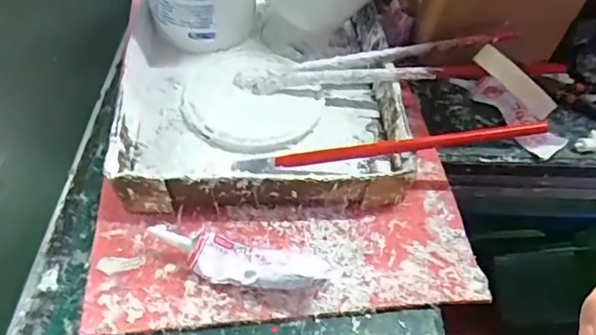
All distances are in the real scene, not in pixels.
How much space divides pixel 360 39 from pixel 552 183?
23.7 centimetres

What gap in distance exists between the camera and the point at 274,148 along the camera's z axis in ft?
1.38

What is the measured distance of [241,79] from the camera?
1.488ft

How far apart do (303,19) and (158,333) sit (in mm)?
325

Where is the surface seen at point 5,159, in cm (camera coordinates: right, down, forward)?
(-54.3, -1.5, 90.9)

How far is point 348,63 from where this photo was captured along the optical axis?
1.491 feet

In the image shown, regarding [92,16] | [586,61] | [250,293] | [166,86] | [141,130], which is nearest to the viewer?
[250,293]

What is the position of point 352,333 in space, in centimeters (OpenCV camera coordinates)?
(3.7, 11.1, 32.8)

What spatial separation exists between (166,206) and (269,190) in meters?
0.08

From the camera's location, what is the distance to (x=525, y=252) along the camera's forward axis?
3.216ft

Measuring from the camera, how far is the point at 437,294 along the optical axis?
34.5 centimetres

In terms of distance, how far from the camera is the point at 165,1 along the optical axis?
453 millimetres

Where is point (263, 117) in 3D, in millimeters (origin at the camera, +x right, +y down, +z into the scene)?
(-32, -46, 451)

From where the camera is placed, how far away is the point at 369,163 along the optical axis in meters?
0.41

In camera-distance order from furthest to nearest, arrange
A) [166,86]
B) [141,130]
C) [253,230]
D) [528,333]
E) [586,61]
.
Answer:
[528,333]
[586,61]
[166,86]
[141,130]
[253,230]

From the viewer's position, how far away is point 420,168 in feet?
1.38

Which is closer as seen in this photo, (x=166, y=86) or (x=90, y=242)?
(x=90, y=242)

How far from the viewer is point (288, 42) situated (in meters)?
0.50

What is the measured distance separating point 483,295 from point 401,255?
6.4 centimetres

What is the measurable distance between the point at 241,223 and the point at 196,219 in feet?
0.11

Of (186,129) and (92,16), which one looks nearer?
(186,129)

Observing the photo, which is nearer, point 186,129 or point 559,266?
point 186,129

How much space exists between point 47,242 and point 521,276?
885 mm
